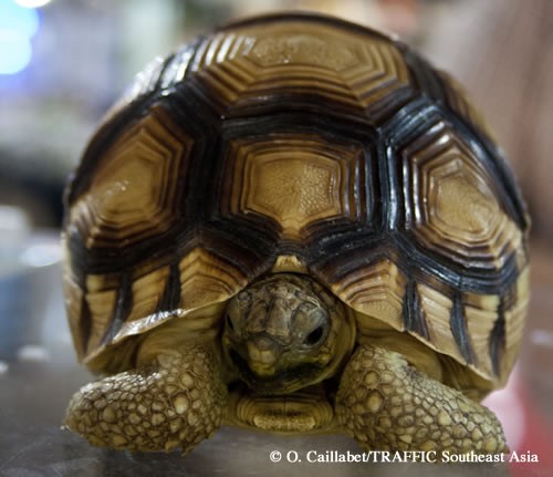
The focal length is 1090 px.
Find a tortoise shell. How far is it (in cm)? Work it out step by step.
Pixel: (299, 194)
Edges: (73, 177), (524, 210)
Size in pixels = √((524 − 73)² + (210 − 177)²) = 452 px
Physical size ≈ 10.5 cm
Depth = focal length × physical size ÷ size in pixels = 1090 × 10.5 ÷ 452 = 25.3 cm
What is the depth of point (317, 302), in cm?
23.2
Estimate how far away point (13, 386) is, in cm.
28.1
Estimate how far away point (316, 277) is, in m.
0.234
